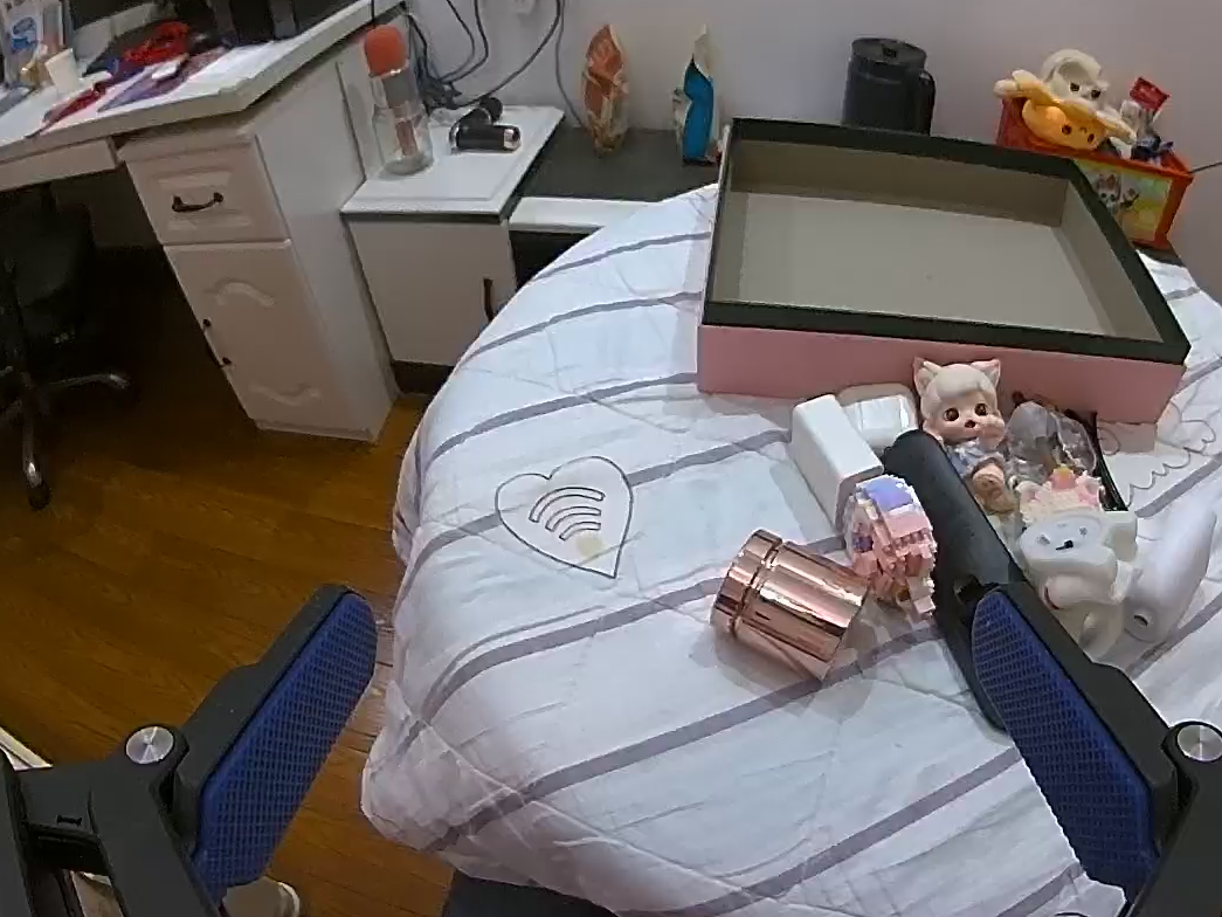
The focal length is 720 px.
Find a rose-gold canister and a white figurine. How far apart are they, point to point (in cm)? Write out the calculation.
Rose-gold canister: pixel (786, 602), depth ≈ 26.1 cm
White figurine: pixel (1091, 571), depth ≈ 23.7 cm
Difference across the image ≈ 11.9 cm
Depth difference = 26.1 - 23.7 = 2.4 cm
Straight-line distance = √(difference across the image² + depth difference²) = √(11.9² + 2.4²) = 12.1 cm
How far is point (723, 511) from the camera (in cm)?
33.4
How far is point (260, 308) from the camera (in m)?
1.080
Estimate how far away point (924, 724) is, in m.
0.254
